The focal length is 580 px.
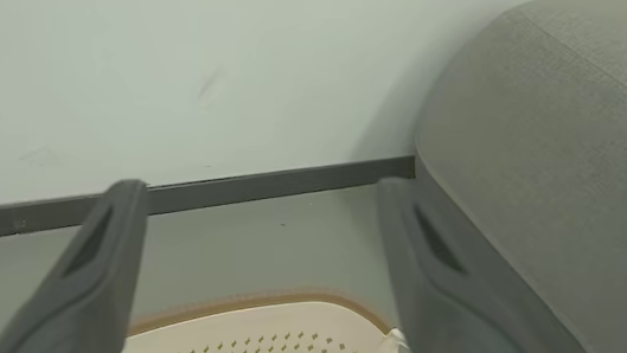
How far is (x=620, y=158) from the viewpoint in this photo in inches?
21.13

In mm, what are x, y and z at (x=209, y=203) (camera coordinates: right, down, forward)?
(-132, 32, 734)

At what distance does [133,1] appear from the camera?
507mm

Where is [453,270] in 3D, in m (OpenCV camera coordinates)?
(0.020, 0.013, 0.089)

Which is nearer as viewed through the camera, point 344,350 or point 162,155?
point 344,350

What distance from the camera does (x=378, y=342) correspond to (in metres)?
0.495

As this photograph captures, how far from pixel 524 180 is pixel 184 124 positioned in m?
0.366

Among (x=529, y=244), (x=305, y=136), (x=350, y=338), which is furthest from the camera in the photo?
(x=305, y=136)

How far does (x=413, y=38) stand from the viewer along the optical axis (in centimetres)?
69.6

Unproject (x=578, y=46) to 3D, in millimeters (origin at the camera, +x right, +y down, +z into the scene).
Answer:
(262, -130, 582)

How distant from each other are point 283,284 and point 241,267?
0.173ft

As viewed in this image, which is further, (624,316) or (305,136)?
(305,136)

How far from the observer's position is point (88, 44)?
0.518 meters

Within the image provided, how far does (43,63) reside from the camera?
51.1cm

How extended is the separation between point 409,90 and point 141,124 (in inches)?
13.70

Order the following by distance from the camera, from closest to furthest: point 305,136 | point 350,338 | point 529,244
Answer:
point 350,338 → point 529,244 → point 305,136

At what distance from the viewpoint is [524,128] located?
61.2 cm

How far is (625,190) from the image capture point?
0.534 m

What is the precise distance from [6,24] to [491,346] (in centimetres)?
50.9

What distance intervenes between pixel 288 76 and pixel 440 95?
19.1 centimetres

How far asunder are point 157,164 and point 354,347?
0.309 metres

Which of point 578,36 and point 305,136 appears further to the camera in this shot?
point 305,136

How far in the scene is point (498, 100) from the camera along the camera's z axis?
635mm
